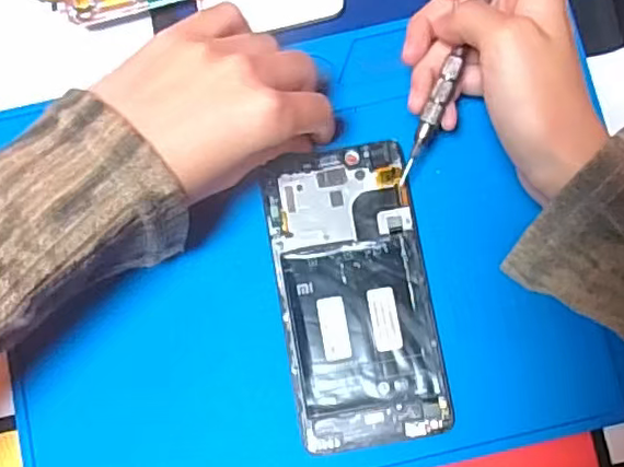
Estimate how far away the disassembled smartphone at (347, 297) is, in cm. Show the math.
Opposite edges: (335, 148), (384, 445)
Real size across the view ≈ 14.9 cm
Size in the image = √((384 − 335)² + (445 − 148)²) = 301 px
Focal length ≈ 660 px
Depth = focal length × real size ÷ size in the image = 660 × 14.9 ÷ 301 = 32.7 cm
